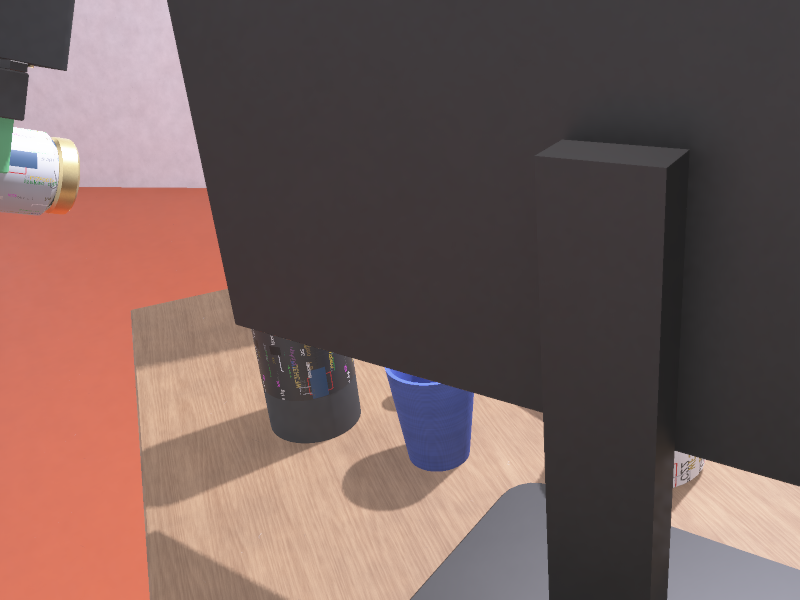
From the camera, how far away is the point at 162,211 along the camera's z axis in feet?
13.787

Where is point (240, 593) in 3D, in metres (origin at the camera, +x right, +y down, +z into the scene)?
(-0.100, 0.184, 0.520)

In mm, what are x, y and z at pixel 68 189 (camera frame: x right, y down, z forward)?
(-243, -81, 607)

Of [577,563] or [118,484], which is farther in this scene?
[118,484]

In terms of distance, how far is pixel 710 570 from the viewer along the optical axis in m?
0.484

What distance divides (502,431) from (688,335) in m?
0.303

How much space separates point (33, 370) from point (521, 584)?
263.3 cm

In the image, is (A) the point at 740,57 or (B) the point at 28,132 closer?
(A) the point at 740,57

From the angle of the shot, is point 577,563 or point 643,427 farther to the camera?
point 577,563

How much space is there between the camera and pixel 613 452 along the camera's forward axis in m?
0.378

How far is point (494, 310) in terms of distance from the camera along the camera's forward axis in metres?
0.421

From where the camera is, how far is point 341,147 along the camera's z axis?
1.435 feet

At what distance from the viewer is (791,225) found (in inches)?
12.45

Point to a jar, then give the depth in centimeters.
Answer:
(40, 174), 58.9 centimeters

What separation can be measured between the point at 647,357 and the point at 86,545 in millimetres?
1893

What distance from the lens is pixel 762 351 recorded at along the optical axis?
0.344 m

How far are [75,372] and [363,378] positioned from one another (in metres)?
2.254

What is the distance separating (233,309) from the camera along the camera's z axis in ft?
1.820
